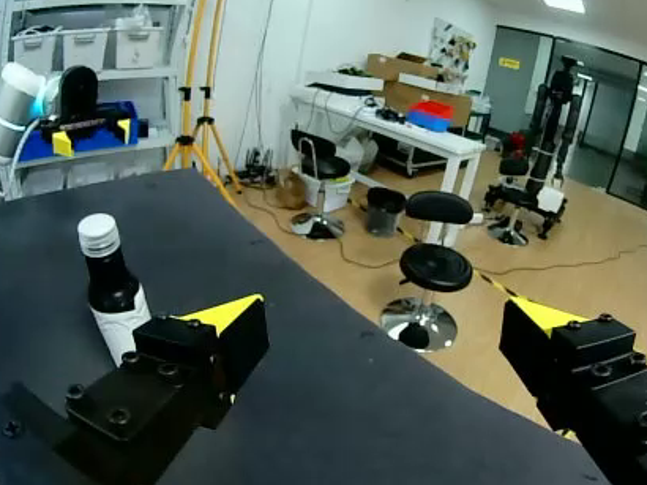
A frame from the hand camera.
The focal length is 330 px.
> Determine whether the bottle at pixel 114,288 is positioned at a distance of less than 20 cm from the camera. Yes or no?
No.
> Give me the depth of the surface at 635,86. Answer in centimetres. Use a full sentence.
The distance between the camera and the surface at 635,86 comes out to 245 cm.
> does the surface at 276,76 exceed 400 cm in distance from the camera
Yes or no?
No.
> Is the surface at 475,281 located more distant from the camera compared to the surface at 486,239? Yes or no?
No.
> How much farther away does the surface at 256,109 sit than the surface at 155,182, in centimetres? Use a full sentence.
The depth offset of the surface at 256,109 relative to the surface at 155,182 is 166 cm.
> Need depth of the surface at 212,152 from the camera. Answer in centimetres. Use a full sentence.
Seen from the camera, the surface at 212,152 lies at a depth of 241 cm.
